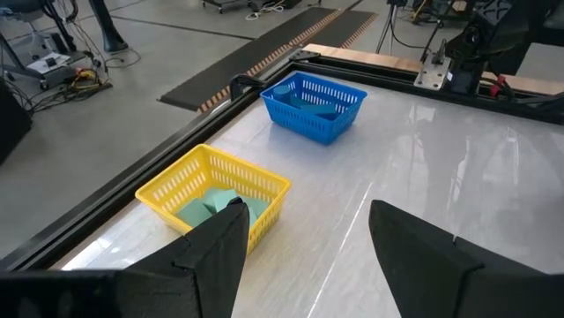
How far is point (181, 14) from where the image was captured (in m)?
4.182

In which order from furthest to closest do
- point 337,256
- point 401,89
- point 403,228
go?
point 401,89
point 337,256
point 403,228

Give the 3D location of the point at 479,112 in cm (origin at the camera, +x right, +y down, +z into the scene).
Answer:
(36.1, -9.1, 52.3)

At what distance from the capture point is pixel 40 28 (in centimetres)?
311.3

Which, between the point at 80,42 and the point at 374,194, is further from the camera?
the point at 80,42

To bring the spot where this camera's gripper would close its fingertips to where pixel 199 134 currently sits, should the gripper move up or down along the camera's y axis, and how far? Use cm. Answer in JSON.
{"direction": "up", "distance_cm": 6.6}

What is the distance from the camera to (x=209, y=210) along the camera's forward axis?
371 millimetres

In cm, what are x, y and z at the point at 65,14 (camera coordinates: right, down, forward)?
(-230.9, -154.6, 297.5)

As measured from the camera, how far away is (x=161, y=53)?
10.424 feet

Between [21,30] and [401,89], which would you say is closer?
[401,89]

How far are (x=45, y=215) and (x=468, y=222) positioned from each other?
191.5 centimetres

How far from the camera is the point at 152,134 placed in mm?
2034

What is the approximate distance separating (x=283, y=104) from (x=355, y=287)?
300 mm

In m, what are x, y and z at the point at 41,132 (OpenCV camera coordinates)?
(-1.817, -0.214, 2.110)

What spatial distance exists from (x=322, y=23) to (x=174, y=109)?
88.30 inches

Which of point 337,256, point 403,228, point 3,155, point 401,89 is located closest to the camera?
point 403,228

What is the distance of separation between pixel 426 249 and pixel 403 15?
4.158 metres

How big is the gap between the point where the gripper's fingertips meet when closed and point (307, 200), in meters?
0.281

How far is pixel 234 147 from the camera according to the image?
48.2cm

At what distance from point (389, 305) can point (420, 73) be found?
497mm

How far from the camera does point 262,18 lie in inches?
151.53

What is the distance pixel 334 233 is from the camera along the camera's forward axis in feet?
1.136

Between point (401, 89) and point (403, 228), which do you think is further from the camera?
point (401, 89)

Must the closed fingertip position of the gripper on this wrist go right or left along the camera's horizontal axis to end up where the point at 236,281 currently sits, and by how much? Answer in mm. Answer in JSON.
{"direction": "left", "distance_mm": 25}

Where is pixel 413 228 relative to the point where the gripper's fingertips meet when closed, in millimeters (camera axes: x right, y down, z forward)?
(26, 0, -30)

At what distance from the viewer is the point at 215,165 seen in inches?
15.54

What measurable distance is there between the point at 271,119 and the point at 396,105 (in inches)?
9.59
